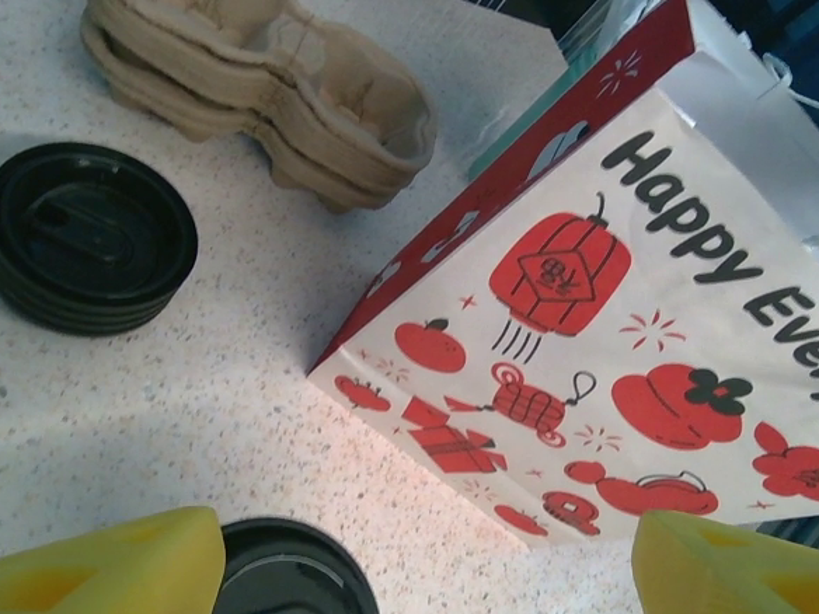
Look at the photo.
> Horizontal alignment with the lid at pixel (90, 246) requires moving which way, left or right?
Left
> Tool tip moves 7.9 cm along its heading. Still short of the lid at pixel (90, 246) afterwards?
Yes
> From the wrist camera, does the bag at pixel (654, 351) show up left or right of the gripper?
Right
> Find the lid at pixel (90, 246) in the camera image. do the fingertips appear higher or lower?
Lower
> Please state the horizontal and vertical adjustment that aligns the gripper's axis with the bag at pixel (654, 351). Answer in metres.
Right 0.093 m / down 0.035 m
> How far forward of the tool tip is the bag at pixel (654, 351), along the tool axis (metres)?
0.131 m
